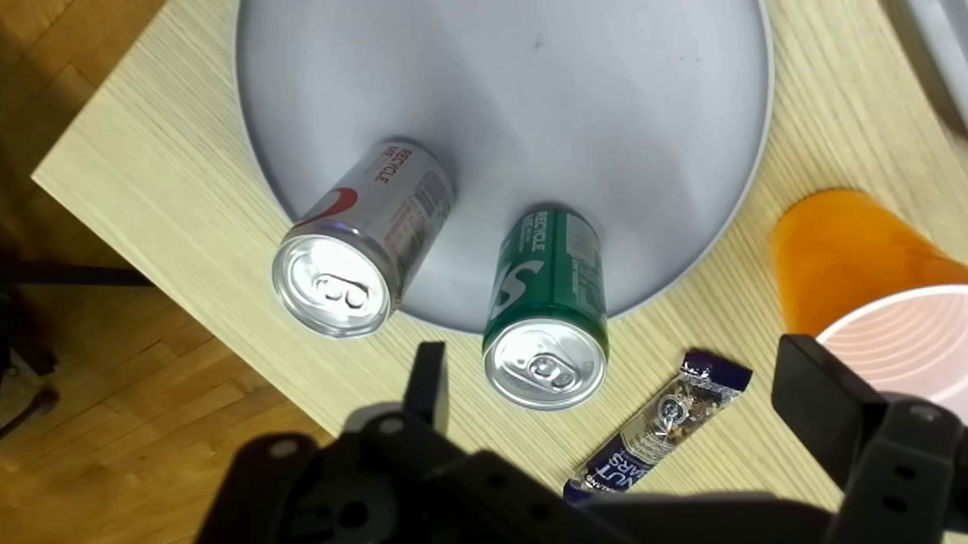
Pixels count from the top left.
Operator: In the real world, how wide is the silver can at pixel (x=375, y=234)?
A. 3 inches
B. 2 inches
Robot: B. 2 inches
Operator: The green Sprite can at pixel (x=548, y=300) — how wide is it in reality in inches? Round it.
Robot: 2 inches.
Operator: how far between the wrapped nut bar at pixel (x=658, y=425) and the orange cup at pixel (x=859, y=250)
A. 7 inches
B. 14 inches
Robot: A. 7 inches
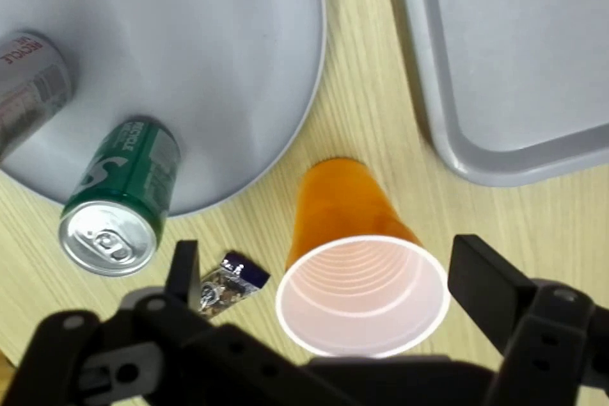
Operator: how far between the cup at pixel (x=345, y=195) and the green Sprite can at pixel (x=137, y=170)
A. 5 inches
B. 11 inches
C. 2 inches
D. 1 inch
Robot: A. 5 inches
